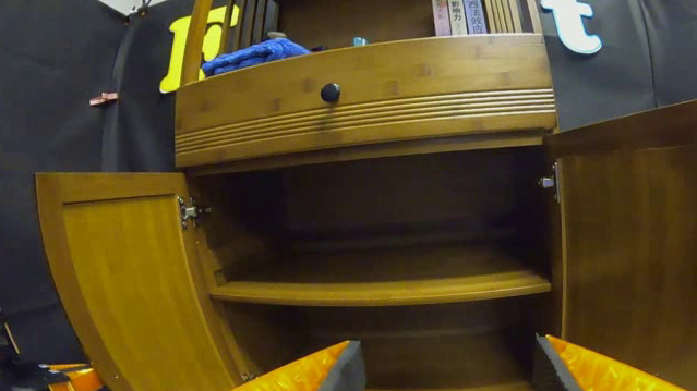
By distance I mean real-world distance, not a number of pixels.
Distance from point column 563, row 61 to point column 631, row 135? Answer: 86.0 cm
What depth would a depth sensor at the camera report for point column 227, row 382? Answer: 51.4 cm
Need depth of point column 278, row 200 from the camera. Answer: 85.8 cm
